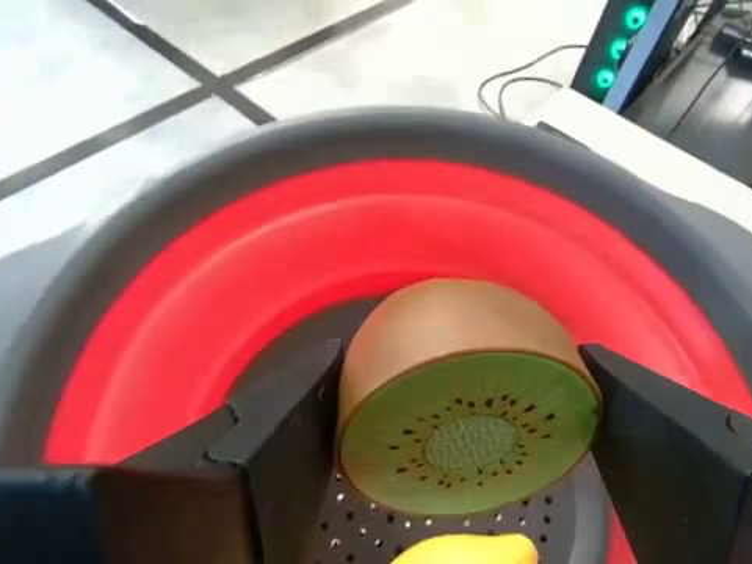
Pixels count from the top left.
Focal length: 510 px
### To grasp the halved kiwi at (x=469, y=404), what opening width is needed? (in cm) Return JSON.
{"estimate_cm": 4.4}

